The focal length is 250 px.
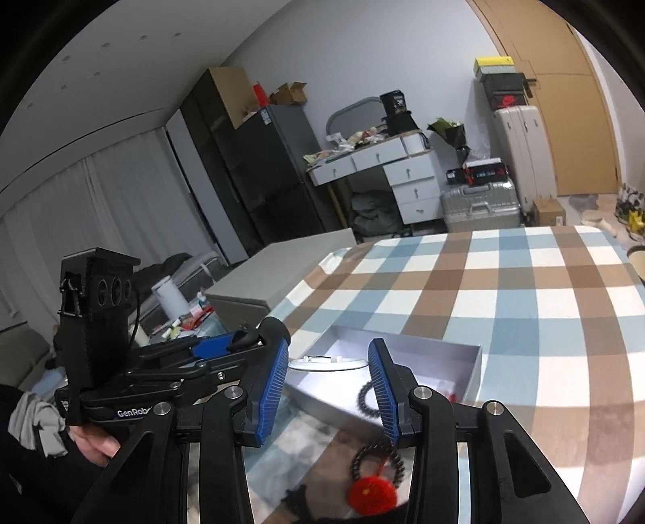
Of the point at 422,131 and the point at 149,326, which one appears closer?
the point at 149,326

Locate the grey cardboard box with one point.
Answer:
(469, 372)

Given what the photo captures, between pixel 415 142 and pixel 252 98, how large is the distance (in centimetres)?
182.8

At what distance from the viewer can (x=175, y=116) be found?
2173 mm

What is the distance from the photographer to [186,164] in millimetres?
2561

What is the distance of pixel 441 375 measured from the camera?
0.741 feet

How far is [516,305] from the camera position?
0.264 metres

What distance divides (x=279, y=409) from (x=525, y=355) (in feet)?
0.992

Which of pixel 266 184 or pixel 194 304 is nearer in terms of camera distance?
pixel 194 304

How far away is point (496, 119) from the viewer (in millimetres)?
1072

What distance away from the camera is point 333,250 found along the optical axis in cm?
65.2

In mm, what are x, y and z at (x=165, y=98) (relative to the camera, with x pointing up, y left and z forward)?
(2074, 1873, 1784)

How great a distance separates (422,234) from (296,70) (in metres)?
1.955

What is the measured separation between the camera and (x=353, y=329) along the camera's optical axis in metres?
0.276

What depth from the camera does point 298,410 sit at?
27.5 centimetres

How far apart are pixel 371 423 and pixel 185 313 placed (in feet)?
3.963

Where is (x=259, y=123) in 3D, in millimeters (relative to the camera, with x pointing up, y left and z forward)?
(1327, 596, 1749)

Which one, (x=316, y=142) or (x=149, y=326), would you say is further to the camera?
(x=316, y=142)

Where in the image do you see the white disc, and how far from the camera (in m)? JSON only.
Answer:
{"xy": [329, 362], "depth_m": 0.121}
